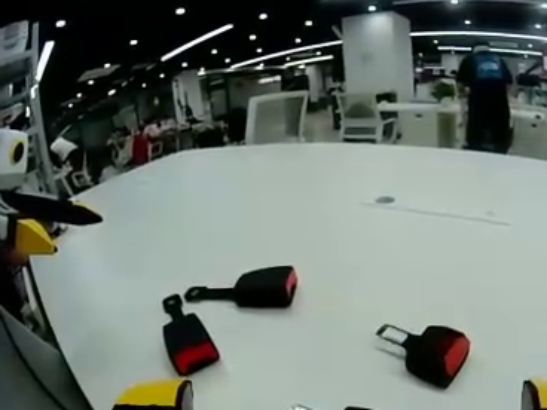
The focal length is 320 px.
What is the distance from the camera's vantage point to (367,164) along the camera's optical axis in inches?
37.09

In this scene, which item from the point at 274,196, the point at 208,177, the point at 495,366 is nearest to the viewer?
the point at 495,366

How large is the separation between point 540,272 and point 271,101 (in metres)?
1.616

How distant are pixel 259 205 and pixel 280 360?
18.95 inches

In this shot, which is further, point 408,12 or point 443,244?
point 408,12

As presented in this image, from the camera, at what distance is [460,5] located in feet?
13.050

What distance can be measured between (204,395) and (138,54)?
294.03 inches

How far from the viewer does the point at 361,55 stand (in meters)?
4.912

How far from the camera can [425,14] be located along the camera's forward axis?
4568 mm

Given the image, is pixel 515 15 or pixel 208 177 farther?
pixel 515 15

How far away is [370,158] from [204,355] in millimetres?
885

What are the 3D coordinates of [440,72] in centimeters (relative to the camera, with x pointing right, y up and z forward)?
(300.4, 268.2, 503.3)

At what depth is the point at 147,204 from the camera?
3.230 feet

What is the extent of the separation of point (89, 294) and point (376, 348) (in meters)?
0.498

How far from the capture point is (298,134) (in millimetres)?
1849

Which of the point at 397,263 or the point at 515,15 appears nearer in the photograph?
the point at 397,263

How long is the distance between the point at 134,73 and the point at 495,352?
7.429 m

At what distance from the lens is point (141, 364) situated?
31.2cm

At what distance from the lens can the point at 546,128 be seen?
2323 millimetres

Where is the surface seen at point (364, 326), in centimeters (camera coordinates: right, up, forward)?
(9.4, -12.8, 30.5)

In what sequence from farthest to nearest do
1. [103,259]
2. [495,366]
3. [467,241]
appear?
[103,259]
[467,241]
[495,366]

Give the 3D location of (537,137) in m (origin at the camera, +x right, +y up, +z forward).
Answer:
(2.700, 0.847, 2.413)

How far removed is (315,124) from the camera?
5.137m
